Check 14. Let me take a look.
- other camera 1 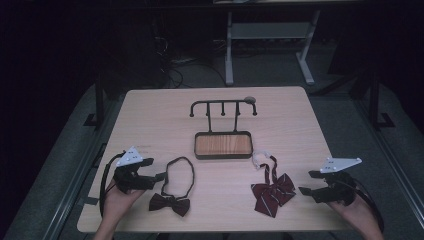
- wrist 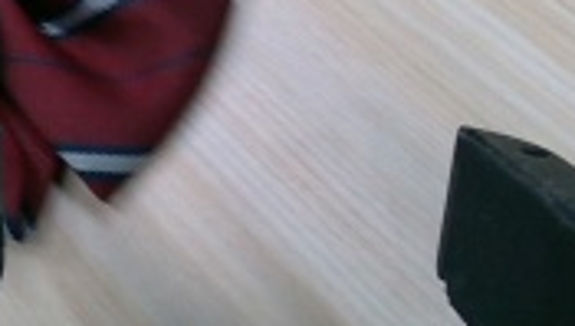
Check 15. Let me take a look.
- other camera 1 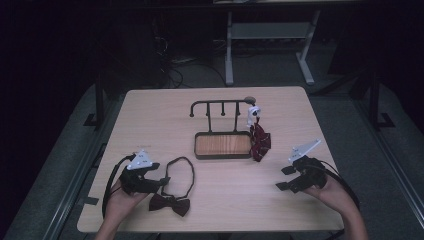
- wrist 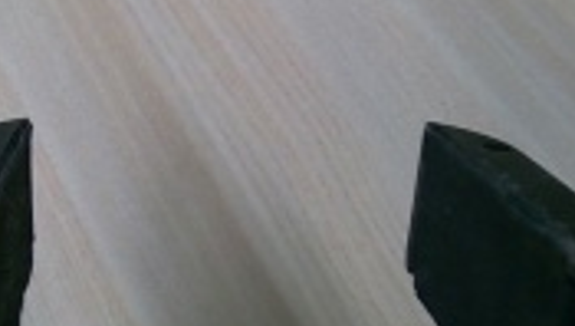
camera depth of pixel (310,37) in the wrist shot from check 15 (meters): 0.155
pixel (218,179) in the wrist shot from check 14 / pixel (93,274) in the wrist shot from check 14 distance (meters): 0.031
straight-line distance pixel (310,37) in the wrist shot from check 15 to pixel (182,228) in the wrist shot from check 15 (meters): 0.049
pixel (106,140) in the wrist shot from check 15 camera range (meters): 0.148
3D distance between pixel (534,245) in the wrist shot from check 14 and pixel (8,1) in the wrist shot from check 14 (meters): 0.111
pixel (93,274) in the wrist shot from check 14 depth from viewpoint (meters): 0.136
